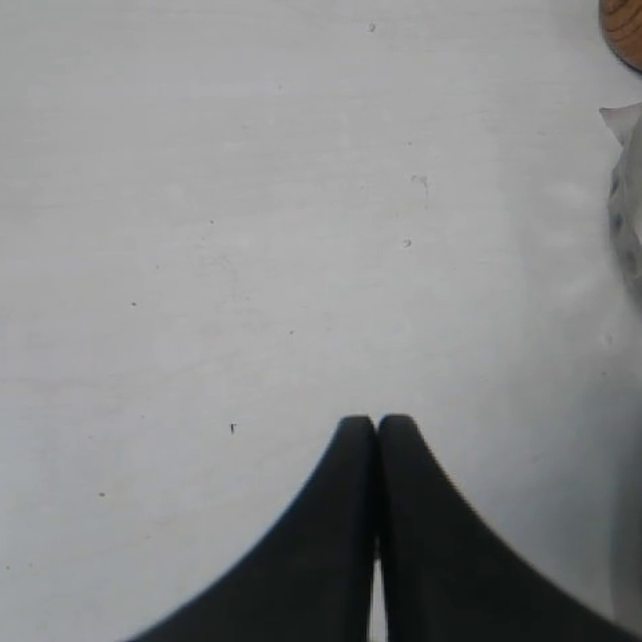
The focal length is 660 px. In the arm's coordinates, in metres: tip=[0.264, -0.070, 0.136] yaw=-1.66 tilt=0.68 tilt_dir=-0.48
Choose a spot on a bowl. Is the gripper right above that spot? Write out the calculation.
Bowl: at (641, 276)
Where the gripper would land: (260, 469)
Error right in the image ≈ 0.153 m
Error up in the image ≈ 0.080 m
Image right, in the arm's axes = (cos(yaw), sin(yaw)) = (cos(-1.66), sin(-1.66)) = (-0.089, -0.996)
Image up, in the arm's axes = (-sin(yaw), cos(yaw)) = (0.996, -0.089)
Move = error right × image right + error up × image up = 0.153 × (-0.089, -0.996) + 0.080 × (0.996, -0.089) = (0.066, -0.160) m
Target = tip + move = (0.264, -0.070) + (0.066, -0.160) = (0.330, -0.230) m
Distance to move = √(0.066² + (-0.160)²) = 0.173 m
Lined up (within 0.02 m)? 0.173 ≥ 0.02, so no
